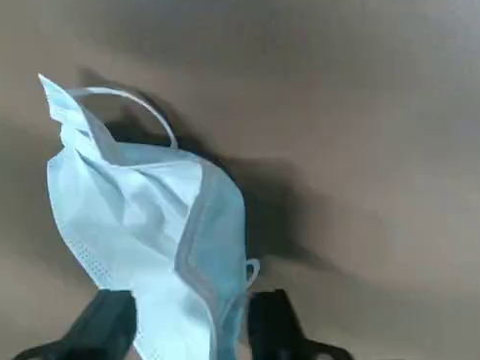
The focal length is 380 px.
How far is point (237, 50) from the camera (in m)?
0.149
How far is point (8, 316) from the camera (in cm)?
32.2
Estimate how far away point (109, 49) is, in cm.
17.0
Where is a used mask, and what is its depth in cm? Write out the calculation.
Position in the image: (149, 216)
Edge pixels: (69, 90), (236, 343)
Size in the image = sqrt((236 - 69)**2 + (343 - 90)**2) = 303 px
Actual size ~ 14.1 cm
Distance from the camera = focal length * actual size / size in the image = 380 * 14.1 / 303 = 17.7 cm
